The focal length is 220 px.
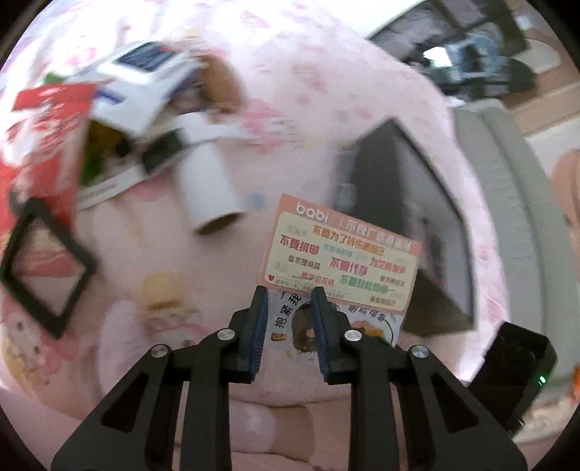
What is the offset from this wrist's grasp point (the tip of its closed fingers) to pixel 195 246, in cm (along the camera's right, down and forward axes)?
(-7.0, -2.8, 2.9)

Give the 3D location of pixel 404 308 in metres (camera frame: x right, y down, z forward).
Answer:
(0.080, 0.050, 0.134)

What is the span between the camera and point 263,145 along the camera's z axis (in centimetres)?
22.0

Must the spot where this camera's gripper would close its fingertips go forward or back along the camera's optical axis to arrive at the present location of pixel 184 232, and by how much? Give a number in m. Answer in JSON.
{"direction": "forward", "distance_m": 0.026}

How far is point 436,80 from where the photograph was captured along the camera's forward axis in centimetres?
127.1

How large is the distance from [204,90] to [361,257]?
22.8 cm

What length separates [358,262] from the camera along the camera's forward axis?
130 millimetres

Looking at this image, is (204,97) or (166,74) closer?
(166,74)

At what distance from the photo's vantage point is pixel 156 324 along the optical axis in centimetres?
12.9

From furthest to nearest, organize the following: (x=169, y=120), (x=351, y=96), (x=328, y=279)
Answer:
(x=351, y=96) > (x=169, y=120) > (x=328, y=279)

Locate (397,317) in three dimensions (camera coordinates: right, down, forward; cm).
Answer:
(7.5, 5.5, 13.3)

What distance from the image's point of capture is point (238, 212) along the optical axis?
0.157m

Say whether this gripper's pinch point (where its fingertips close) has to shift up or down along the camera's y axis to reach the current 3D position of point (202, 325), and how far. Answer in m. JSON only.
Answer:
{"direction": "down", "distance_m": 0.032}

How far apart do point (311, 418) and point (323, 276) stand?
175 mm

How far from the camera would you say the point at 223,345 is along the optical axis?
0.072 meters

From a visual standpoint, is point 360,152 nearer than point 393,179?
No

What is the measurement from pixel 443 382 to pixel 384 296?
0.276 feet

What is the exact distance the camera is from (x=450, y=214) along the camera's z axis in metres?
0.362

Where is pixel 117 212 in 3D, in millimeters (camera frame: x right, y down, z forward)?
(-124, -18, 127)

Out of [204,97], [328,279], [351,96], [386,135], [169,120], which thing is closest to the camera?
[328,279]

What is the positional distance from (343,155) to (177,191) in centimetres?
23.9

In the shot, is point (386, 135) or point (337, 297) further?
point (386, 135)

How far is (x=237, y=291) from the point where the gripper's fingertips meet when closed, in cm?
5.8

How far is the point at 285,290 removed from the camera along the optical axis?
4.94 inches

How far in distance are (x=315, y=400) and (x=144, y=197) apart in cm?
26.4

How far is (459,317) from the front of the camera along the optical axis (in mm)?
226

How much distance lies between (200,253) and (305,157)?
167mm
